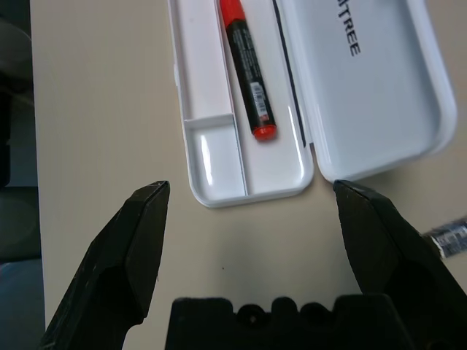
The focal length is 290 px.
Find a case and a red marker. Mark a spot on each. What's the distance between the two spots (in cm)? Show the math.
Case: at (373, 109), depth ~ 15.0 cm
Red marker: at (263, 127), depth ~ 19.7 cm
Difference across the image ~ 5.2 cm
Depth difference = 19.7 - 15.0 = 4.7 cm
Straight-line distance = sqrt(difference across the image**2 + depth difference**2) = sqrt(5.2**2 + 4.7**2) = 7.0 cm
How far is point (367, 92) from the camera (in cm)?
15.3
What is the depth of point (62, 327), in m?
0.062
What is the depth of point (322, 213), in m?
0.202
